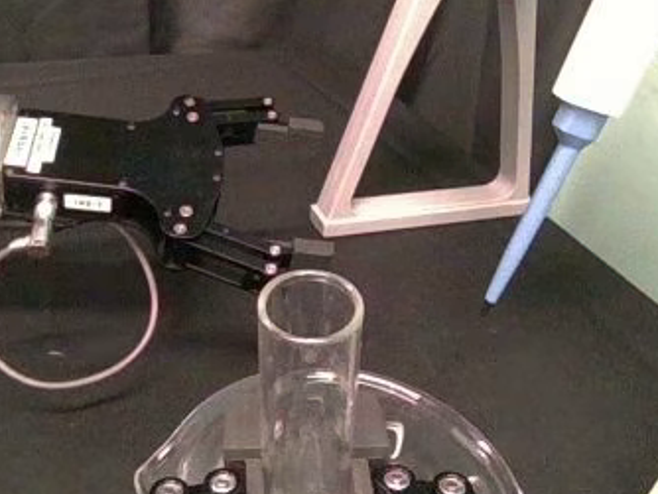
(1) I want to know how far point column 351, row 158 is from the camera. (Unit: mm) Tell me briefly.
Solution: Around 504 mm.
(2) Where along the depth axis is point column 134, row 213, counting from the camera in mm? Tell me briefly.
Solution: Around 345 mm.
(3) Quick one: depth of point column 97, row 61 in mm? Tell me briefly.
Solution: It's about 732 mm away.
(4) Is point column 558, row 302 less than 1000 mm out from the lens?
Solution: yes
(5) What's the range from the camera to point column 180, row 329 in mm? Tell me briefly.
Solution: 423 mm, roughly.
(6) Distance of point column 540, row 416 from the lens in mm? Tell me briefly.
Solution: Maybe 420 mm.
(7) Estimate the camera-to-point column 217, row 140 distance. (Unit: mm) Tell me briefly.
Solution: Close to 365 mm.
